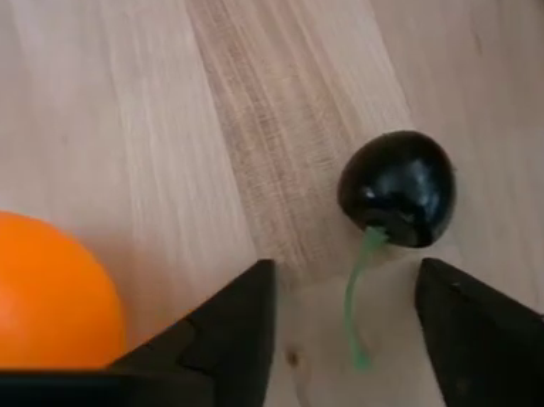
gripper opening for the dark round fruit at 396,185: 21mm
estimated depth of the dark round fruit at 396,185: 84mm
